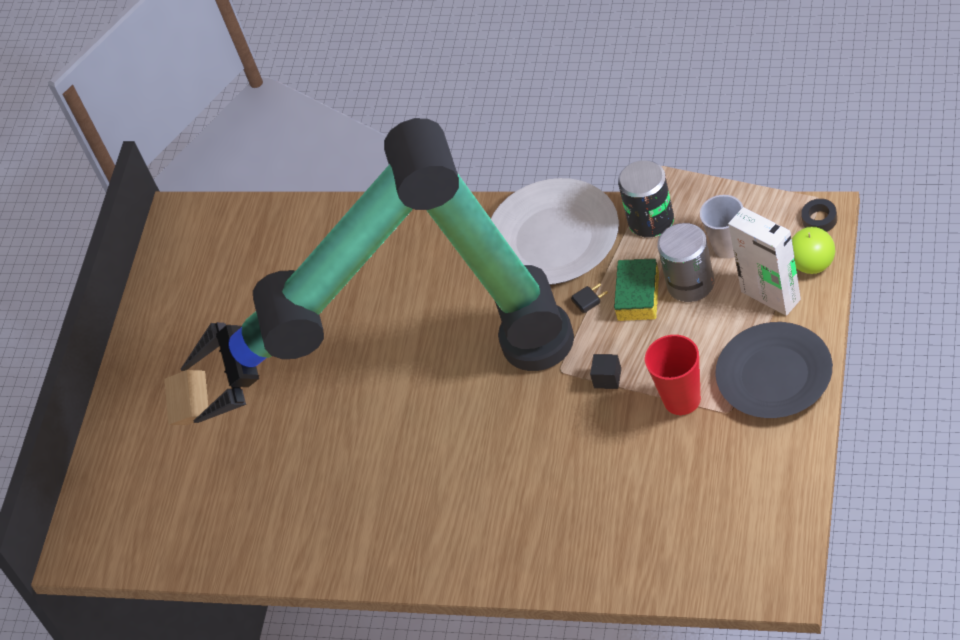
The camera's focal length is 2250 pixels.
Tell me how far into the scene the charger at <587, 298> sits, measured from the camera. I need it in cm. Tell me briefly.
The charger at <587, 298> sits about 347 centimeters away.
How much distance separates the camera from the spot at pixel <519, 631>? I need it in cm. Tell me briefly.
Close to 422 centimeters.
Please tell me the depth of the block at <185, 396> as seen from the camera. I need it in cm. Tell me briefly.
Somewhere near 333 centimeters.
